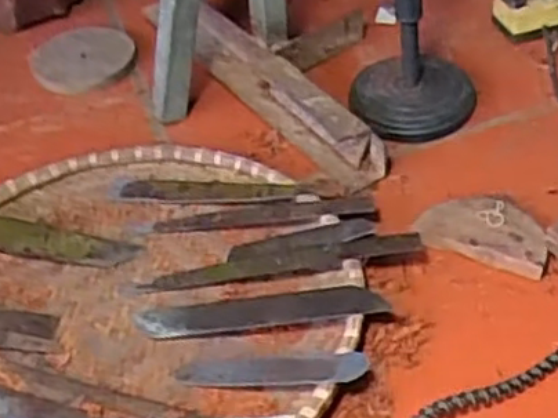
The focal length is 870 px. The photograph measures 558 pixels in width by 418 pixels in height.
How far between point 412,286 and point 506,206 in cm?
10.0

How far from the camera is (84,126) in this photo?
2.654 ft

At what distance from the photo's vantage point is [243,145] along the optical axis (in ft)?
2.527

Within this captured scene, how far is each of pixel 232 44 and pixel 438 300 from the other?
1.180ft

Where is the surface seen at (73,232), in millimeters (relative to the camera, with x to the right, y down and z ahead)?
(-158, 18, 688)

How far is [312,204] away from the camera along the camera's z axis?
65.8cm

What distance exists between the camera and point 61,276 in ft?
2.155

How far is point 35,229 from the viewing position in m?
0.682

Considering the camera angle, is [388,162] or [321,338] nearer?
[321,338]

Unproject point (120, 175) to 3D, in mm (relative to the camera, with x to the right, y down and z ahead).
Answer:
(-131, -28, 734)

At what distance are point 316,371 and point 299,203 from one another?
16.1 cm

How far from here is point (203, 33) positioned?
86.7cm

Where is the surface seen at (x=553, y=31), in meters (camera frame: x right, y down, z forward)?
(0.256, -0.167, 0.796)

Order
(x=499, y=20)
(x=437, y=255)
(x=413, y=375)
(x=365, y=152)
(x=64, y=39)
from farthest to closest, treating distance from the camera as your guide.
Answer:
(x=64, y=39)
(x=499, y=20)
(x=365, y=152)
(x=437, y=255)
(x=413, y=375)

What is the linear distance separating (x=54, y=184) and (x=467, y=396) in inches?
15.05

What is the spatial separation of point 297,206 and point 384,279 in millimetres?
92

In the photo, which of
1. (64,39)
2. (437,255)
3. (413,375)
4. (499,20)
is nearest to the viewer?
(413,375)

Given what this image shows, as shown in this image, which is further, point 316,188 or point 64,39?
point 64,39

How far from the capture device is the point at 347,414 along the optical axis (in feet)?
1.778

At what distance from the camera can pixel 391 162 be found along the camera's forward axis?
2.351 ft

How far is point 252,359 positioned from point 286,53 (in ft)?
1.019

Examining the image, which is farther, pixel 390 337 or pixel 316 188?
pixel 316 188

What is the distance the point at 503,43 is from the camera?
814 millimetres
